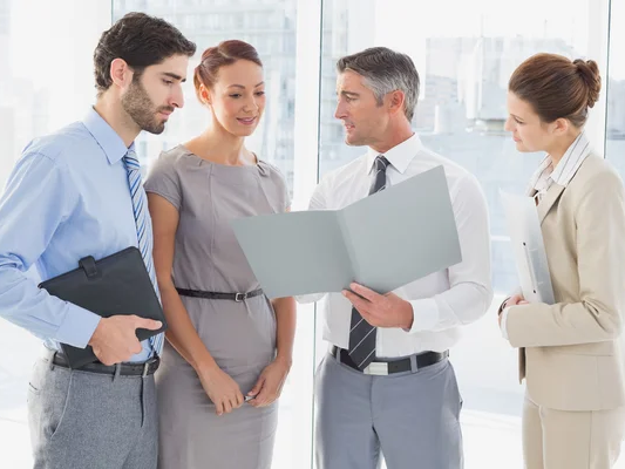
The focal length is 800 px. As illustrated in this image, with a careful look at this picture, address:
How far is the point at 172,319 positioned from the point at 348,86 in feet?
2.61

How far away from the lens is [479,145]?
302 cm

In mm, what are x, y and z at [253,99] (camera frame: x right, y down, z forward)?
(-163, -378, 2226)

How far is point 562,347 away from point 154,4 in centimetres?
236

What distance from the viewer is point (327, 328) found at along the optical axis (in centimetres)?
220

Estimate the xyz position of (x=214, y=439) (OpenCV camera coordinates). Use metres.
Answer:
(-0.27, 0.56, 2.20)

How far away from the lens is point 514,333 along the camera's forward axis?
78.9 inches

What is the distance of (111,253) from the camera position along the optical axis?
1.88 metres

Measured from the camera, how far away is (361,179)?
225 cm

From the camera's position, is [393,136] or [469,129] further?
[469,129]

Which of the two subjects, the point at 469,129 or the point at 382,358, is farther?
the point at 469,129

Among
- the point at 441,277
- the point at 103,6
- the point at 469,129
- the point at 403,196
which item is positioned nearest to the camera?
the point at 403,196

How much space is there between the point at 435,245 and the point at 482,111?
50.9 inches

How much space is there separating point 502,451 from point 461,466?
137 cm

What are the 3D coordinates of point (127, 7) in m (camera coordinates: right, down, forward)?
(-0.82, -1.01, 3.55)

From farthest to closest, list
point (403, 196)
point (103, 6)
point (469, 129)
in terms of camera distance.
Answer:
point (103, 6), point (469, 129), point (403, 196)

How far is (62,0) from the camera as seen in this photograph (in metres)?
3.80

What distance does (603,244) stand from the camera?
1.86m

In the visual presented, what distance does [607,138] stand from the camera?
2.80 m

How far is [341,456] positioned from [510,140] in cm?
144

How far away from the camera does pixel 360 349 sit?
2.09 metres

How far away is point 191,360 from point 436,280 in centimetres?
69
